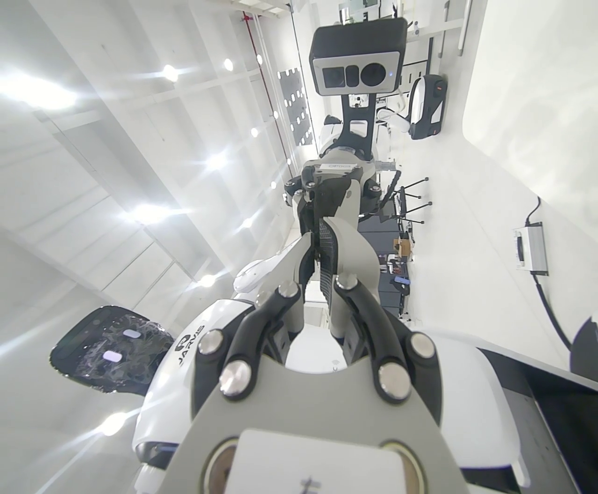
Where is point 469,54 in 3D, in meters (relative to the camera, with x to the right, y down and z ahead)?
(1.386, -1.608, 1.894)

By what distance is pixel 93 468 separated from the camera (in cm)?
308.5

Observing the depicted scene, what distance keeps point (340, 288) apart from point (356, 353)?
0.025m

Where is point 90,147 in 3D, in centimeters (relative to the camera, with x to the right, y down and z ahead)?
(-362.7, -133.4, 333.1)

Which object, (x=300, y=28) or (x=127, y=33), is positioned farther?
(x=300, y=28)

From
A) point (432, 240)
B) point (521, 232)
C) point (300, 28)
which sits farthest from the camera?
point (300, 28)

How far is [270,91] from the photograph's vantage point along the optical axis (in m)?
6.659

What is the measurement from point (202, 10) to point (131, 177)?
414.1 cm

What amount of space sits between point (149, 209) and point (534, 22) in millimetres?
5193

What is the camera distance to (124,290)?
3756 millimetres

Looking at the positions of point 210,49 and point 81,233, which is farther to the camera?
point 210,49

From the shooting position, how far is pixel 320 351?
14.96 inches

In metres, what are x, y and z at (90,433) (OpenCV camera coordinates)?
(-3.421, 3.052, 3.094)

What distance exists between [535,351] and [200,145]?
5932mm

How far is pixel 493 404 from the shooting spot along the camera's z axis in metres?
0.281

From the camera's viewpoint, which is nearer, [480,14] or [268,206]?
[480,14]

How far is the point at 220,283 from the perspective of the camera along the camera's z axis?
17.798ft

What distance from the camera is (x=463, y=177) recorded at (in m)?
2.080

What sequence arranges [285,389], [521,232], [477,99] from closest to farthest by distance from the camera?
1. [285,389]
2. [477,99]
3. [521,232]

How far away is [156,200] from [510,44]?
5.199 metres

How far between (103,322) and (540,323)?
1.933 m

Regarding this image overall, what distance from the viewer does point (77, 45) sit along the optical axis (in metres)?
3.062

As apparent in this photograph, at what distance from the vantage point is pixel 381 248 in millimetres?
4976
